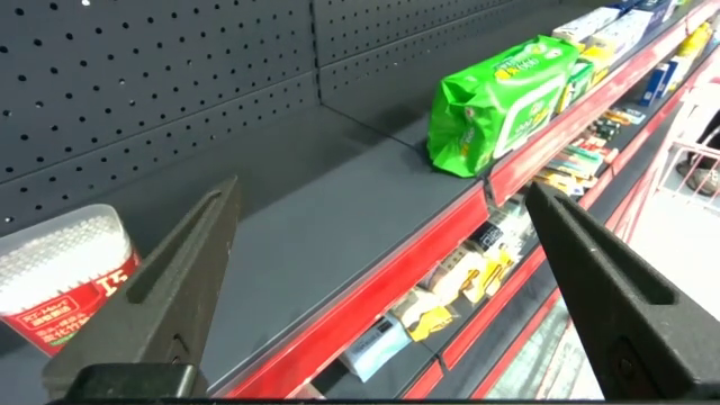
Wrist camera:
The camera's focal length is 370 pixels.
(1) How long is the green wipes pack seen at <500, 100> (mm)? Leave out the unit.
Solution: 219
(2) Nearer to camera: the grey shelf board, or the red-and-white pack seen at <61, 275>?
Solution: red-and-white pack
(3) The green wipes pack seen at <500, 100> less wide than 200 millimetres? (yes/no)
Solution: yes
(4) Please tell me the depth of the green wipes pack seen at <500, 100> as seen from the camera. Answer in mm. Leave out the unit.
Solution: 370
